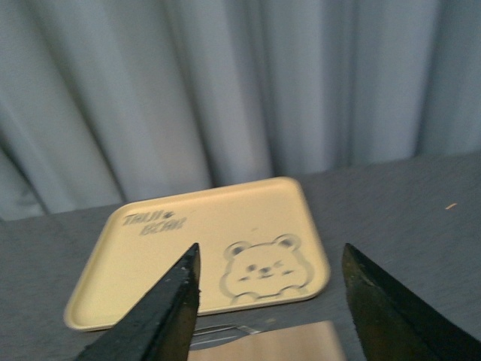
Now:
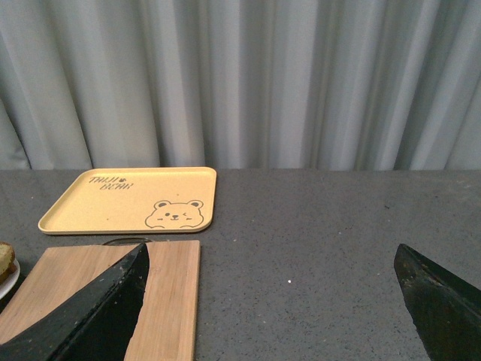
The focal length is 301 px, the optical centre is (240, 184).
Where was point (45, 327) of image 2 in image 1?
on the gripper
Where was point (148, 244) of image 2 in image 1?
[245, 340]
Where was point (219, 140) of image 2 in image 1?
[289, 136]
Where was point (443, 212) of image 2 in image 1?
out of view
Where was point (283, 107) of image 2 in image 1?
[384, 73]
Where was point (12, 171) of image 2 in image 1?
[25, 220]
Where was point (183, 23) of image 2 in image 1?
out of view
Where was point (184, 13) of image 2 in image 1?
out of view
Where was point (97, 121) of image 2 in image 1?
[120, 139]
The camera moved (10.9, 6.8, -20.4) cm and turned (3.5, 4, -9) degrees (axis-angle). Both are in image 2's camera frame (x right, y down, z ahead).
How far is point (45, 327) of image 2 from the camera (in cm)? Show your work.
Match in image 1: it moves with the camera, so can't triangulate
Depth by eye: about 6.4 cm
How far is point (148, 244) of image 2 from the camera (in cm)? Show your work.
Match in image 1: (245, 340)
Lens distortion: small
Corrected for the turn = (245, 340) rotated by (-3.5, -4, 9) degrees = (197, 362)
Shift in y = 362 - 244 = 118 px
Pixels from centre = 362 - 184 = 178 px
Depth = (focal length * move down - pixels from centre * move ahead) / shift = (301 * 6.8 - 178 * (-20.4)) / 118 = (2046.8 - (-3631.2)) / 118 = 5678 / 118 = 48.1 cm
